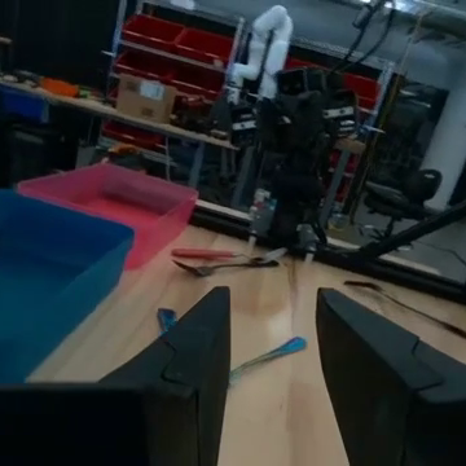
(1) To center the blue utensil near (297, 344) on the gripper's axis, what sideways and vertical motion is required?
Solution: right 4.9 cm, then down 22.0 cm
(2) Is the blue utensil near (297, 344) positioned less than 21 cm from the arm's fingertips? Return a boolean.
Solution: false
